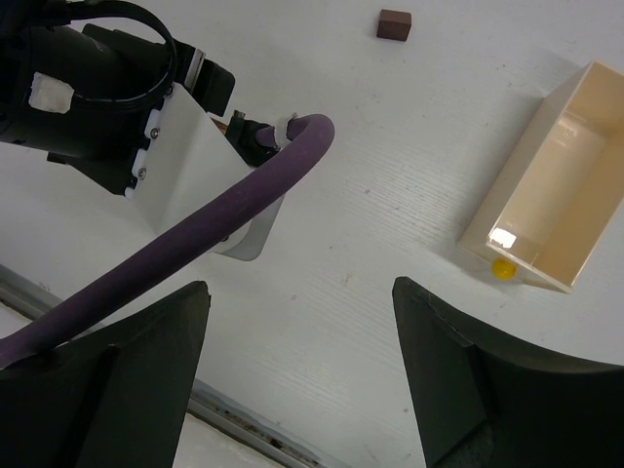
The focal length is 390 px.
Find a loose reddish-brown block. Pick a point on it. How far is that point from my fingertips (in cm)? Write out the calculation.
Where the fingertips would meet: pixel (300, 286), depth ≈ 14.9 cm
Loose reddish-brown block: pixel (395, 21), depth ≈ 34.7 cm
Ahead = object depth − fingertip depth = 34.7 − 14.9 = 19.8 cm
Right of the fingertips ≈ 7.9 cm
Down from the fingertips ≈ -21.4 cm
Distance = √(ahead² + right² + down²) = √(19.8² + 7.9² + (-21.4)²) = 30.2 cm
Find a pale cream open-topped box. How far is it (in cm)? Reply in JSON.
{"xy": [546, 175], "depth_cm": 35.5}
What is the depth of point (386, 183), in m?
0.367
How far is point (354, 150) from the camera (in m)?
0.369
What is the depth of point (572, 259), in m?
0.300
